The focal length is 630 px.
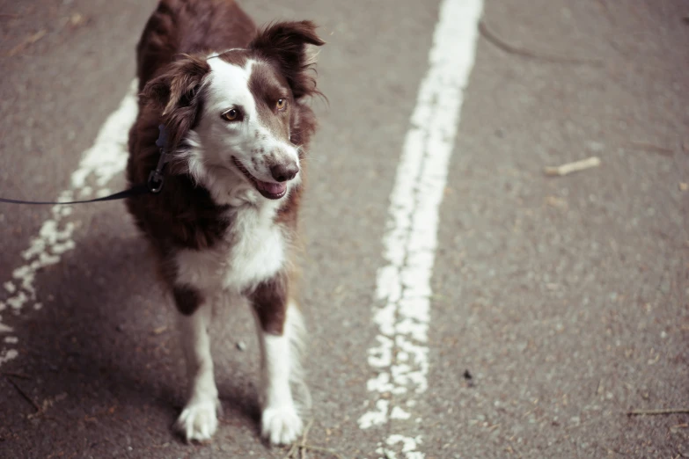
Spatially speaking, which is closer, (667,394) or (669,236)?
(667,394)

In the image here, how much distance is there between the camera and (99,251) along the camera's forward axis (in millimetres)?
3264

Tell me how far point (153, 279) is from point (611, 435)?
2.21m

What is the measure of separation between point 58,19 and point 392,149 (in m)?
2.72

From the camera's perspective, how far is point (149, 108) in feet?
7.60

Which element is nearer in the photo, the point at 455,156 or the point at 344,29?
the point at 455,156

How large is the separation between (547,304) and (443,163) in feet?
3.69

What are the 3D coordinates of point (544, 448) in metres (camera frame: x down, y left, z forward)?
(0.88, -0.80, 2.54)

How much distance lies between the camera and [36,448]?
243 centimetres

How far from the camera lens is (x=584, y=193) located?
12.3 ft

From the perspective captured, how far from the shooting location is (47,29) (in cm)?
458

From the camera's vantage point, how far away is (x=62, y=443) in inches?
96.9

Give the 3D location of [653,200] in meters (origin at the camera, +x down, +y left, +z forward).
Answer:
(-0.17, -1.81, 3.73)

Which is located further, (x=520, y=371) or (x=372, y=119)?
(x=372, y=119)

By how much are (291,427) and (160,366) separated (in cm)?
69

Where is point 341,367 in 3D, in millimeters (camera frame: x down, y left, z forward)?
(623, 12, 2854)

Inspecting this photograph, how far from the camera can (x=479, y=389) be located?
277 cm

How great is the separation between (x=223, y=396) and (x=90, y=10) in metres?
3.39

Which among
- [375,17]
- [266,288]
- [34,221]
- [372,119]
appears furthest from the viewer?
[375,17]

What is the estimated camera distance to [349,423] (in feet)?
8.64

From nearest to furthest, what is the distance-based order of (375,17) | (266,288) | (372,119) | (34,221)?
(266,288) < (34,221) < (372,119) < (375,17)

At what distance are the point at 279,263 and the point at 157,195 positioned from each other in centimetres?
52

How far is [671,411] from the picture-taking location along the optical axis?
2697 millimetres
